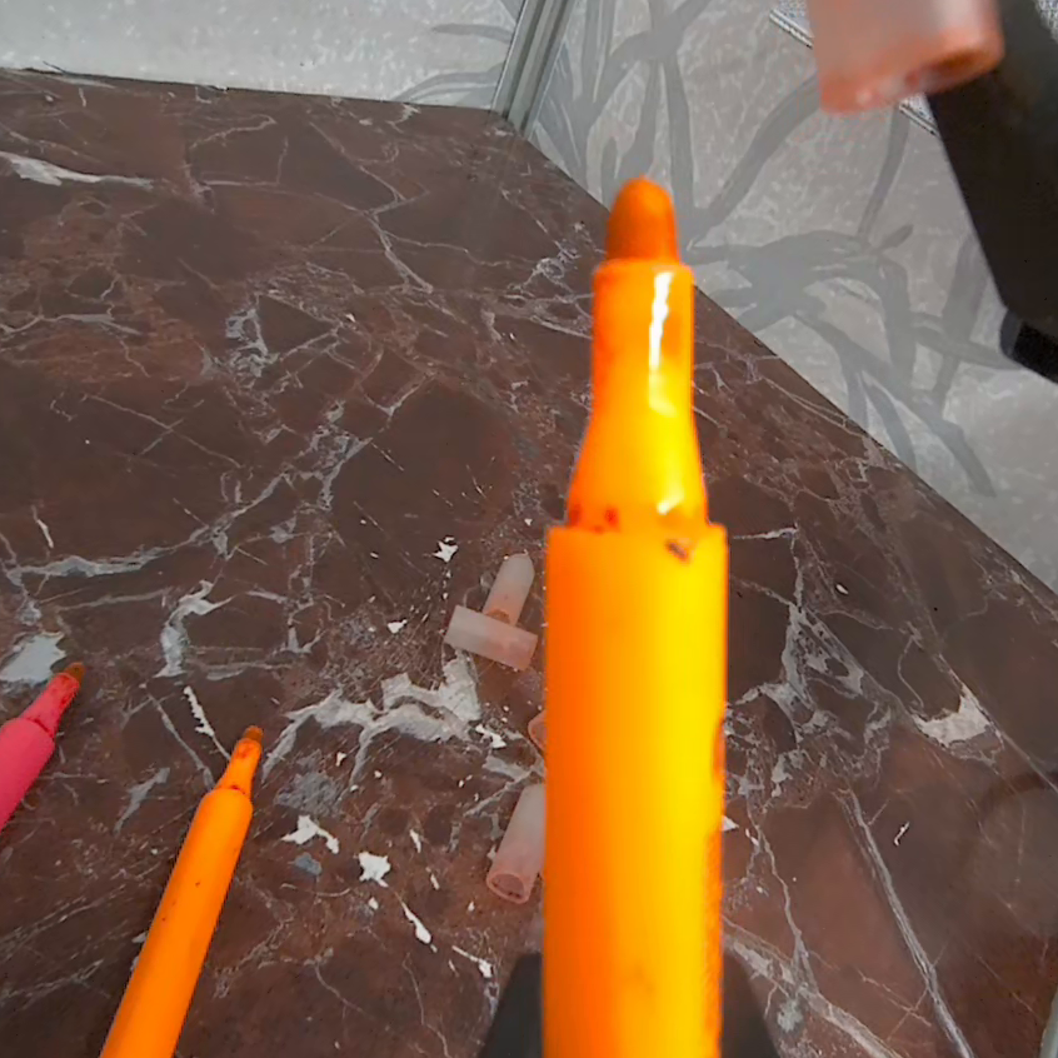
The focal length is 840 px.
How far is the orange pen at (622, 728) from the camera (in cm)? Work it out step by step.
Actual size: about 1.3 cm
Edge pixels: (546, 728), (720, 730)
Size in pixels = sqrt((720 - 546)^2 + (730 - 728)^2) = 174 px
Depth = focal length * actual size / size in pixels = 840 * 1.3 / 174 = 6.3 cm
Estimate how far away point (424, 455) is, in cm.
41.8
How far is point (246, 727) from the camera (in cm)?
28.4
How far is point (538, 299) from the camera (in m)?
0.581
